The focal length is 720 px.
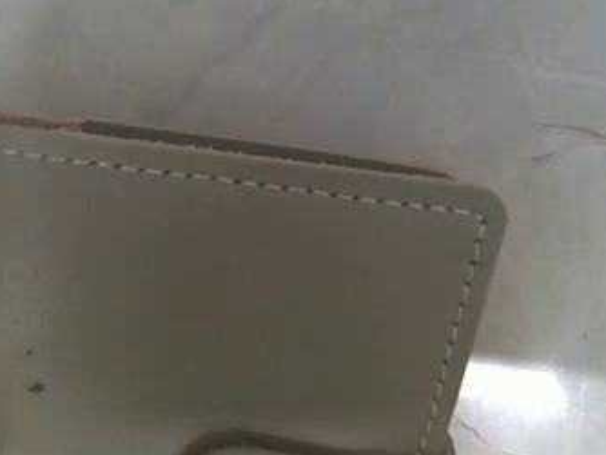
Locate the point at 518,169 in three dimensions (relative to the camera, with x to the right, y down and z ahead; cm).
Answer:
(3.1, -0.8, 11.0)

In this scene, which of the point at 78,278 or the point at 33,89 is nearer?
the point at 78,278

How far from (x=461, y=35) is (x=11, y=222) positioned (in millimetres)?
67

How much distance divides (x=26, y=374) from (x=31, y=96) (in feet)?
0.155

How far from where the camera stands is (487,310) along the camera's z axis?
117 mm

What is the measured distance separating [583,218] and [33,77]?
0.089m

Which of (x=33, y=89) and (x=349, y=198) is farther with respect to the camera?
(x=33, y=89)

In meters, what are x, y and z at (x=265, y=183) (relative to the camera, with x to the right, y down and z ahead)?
(-0.005, -0.005, 0.092)

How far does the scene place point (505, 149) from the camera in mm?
109

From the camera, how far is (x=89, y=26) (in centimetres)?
11.1

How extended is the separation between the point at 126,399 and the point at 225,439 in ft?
0.050

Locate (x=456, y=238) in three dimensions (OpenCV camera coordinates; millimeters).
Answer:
(19, 2, 94)

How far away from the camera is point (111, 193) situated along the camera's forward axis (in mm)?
91

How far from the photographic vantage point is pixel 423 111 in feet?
0.357

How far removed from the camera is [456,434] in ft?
0.407

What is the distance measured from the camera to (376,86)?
109 millimetres

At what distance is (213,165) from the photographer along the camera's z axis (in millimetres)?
91

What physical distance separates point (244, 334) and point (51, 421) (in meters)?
0.032

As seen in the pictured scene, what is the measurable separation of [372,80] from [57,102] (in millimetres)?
51

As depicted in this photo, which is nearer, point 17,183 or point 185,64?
point 17,183

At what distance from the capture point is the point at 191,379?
97 millimetres
